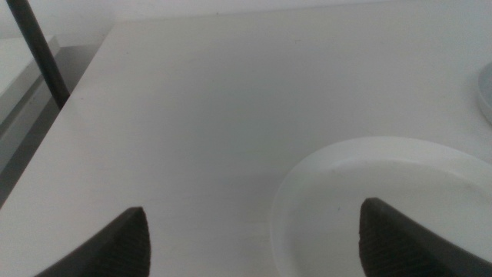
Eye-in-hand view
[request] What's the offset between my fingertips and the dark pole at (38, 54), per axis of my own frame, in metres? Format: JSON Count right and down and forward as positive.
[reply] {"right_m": -0.226, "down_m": -0.023, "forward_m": 0.283}
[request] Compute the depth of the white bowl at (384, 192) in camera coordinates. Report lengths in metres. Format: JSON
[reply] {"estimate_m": 0.277}
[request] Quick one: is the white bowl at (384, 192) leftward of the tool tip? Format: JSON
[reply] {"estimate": false}
